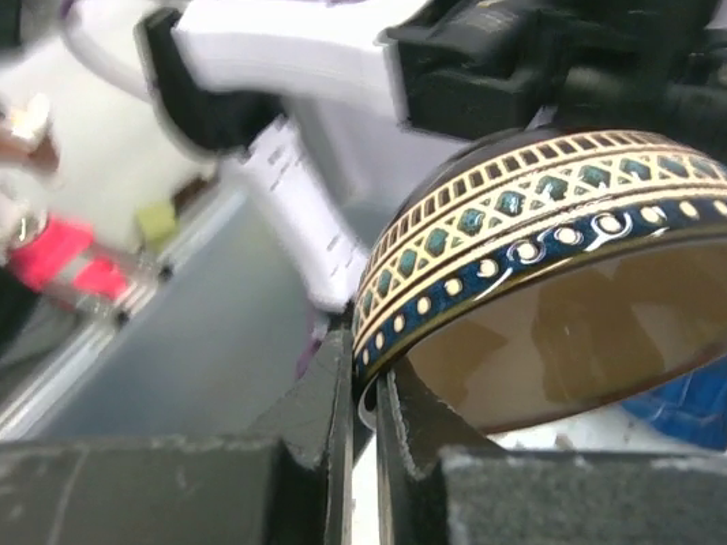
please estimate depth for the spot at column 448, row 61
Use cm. The camera is 25.5cm from the spot at column 448, row 61.
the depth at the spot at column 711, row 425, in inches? The spot at column 711, row 425 sits about 18.3in away.
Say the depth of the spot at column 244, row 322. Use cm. It's 80.5cm away.
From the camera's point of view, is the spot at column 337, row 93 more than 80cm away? Nope
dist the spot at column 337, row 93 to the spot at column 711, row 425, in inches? Close to 16.9in.
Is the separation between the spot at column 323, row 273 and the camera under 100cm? Yep
